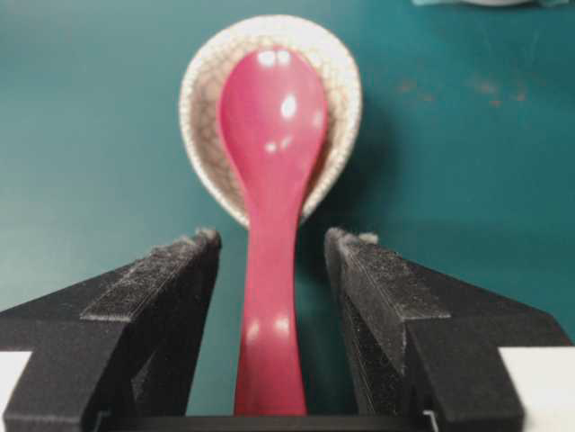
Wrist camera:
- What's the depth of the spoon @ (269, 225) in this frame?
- 0.165 m from the camera.
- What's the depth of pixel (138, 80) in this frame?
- 0.244 m from the camera.
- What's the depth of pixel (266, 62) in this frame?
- 0.209 m from the camera.
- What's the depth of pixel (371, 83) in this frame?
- 0.232 m from the camera.
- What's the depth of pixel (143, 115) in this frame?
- 0.234 m from the camera.
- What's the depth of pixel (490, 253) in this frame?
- 0.193 m from the camera.
